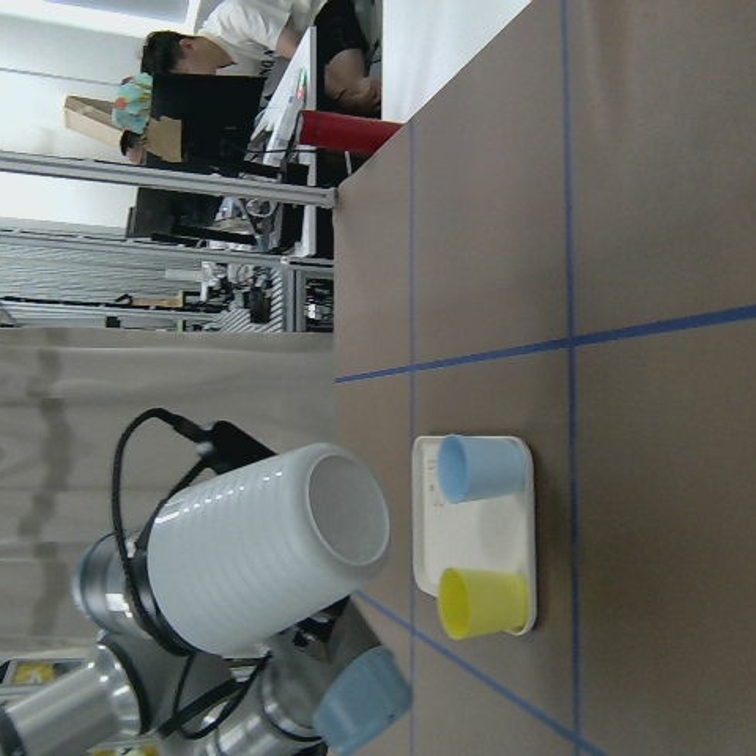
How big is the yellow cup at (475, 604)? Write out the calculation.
Real size ~ 9.3 cm
Opposite edges: (438, 604), (526, 604)
Apparent size = 526 - 438 = 88 px
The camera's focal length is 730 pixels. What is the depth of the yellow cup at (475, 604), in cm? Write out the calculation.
Depth = focal length * real size / apparent size = 730 * 9.3 / 88 = 77.1 cm
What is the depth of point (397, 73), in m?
1.47
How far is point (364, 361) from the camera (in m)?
1.34
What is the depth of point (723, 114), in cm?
56.5
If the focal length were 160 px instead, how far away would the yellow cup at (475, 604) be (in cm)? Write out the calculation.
Depth = focal length * real size / apparent size = 160 * 9.3 / 88 = 16.9 cm
